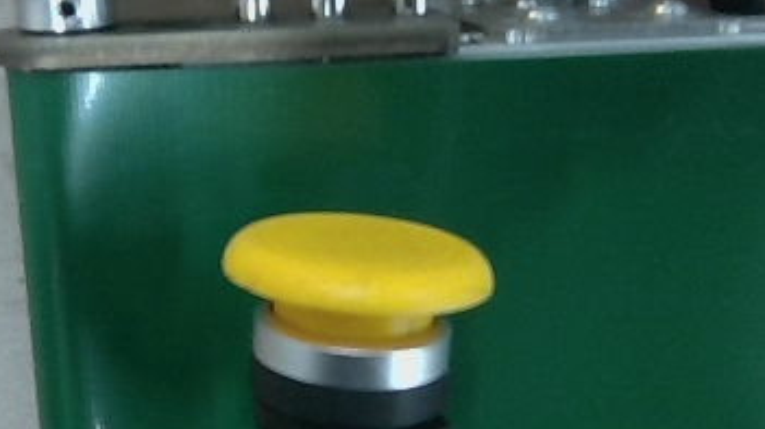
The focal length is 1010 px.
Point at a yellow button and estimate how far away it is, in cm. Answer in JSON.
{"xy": [358, 264], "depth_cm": 14.0}
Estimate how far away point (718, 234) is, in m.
0.191
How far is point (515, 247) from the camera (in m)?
0.187
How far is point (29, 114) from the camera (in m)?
0.175
